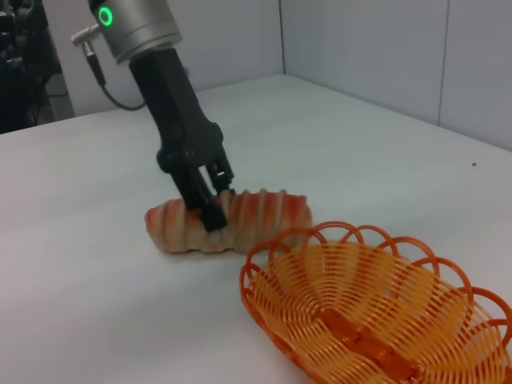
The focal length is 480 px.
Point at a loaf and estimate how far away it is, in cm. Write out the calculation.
Location: (260, 211)
Opposite edges: (146, 225), (311, 219)
Size in pixels = √((311 − 146)² + (225 − 219)²) = 165 px
Real size ≈ 14.3 cm
Depth = focal length × real size / size in pixels = 480 × 14.3 / 165 = 41.6 cm
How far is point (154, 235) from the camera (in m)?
0.423
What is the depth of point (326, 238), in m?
0.422
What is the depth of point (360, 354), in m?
0.297
